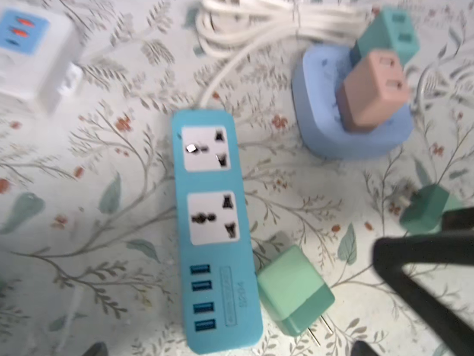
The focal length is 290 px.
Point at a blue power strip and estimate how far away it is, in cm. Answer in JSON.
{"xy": [220, 290], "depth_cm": 18.6}
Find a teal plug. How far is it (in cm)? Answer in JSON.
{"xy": [294, 292], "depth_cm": 19.7}
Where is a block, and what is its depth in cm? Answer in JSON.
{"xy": [372, 94], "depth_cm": 20.9}
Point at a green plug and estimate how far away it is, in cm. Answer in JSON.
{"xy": [433, 200], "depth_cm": 24.1}
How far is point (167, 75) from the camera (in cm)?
26.6
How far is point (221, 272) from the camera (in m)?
0.190
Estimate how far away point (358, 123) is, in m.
0.227
